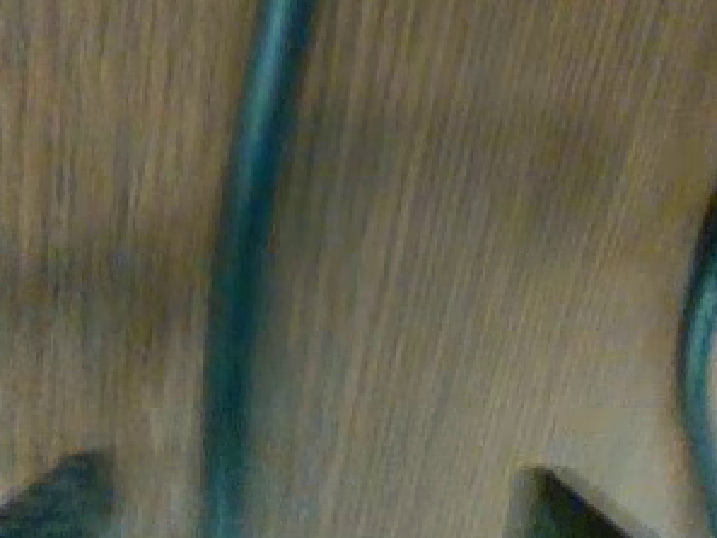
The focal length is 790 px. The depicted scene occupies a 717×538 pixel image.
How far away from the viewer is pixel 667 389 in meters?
0.157

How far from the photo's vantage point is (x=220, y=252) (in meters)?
0.095

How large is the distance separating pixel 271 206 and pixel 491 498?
0.244ft

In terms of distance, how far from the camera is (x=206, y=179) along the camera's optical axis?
0.091 metres

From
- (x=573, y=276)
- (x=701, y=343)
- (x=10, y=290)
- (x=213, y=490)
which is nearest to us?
(x=10, y=290)

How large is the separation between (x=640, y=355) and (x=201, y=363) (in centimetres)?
8.6

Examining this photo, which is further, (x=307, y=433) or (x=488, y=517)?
(x=488, y=517)

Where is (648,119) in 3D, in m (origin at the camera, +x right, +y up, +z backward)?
(0.046, 0.024, -0.125)

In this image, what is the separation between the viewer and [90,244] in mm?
87

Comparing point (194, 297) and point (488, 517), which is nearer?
point (194, 297)

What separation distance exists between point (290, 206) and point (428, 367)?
3.8 centimetres

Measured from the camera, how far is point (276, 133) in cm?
9.2

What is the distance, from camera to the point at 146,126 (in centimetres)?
8.5

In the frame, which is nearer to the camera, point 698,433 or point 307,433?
point 307,433

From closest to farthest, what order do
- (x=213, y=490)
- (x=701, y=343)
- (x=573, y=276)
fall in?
(x=213, y=490) → (x=573, y=276) → (x=701, y=343)

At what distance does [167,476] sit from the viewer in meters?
0.104

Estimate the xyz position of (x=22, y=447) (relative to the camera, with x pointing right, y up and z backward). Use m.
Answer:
(-0.039, -0.021, -0.091)

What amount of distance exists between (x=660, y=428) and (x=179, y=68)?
4.83 inches

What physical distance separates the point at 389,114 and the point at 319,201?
0.047 ft

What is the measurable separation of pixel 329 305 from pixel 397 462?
0.033 meters

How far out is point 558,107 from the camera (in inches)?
4.50

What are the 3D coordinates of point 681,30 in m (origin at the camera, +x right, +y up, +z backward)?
(0.050, 0.037, -0.121)

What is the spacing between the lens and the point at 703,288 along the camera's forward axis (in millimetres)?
147
